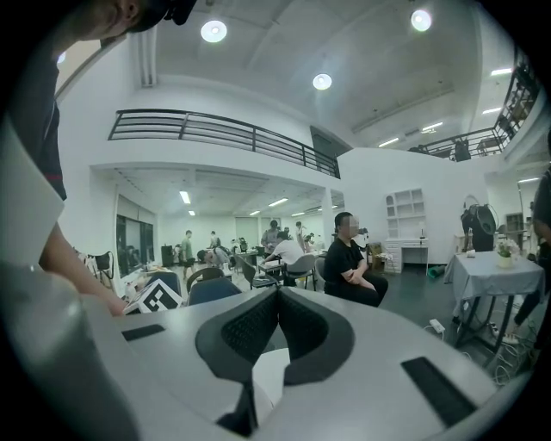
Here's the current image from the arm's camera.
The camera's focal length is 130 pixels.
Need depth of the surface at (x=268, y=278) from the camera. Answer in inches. Around 83.9 inches.
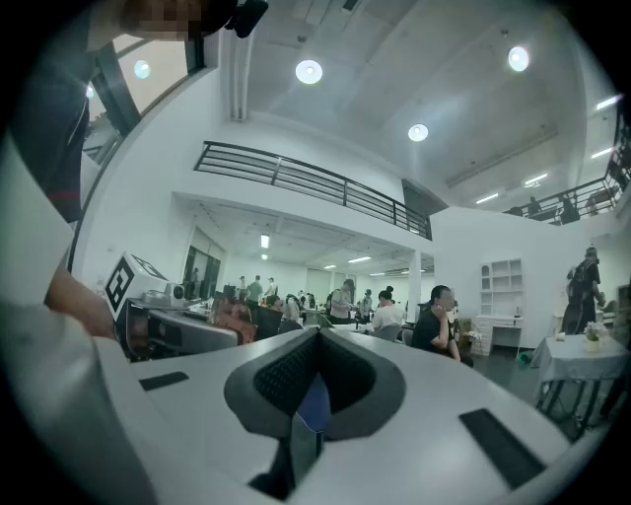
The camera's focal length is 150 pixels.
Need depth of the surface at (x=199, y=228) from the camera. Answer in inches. Around 159.0 inches.
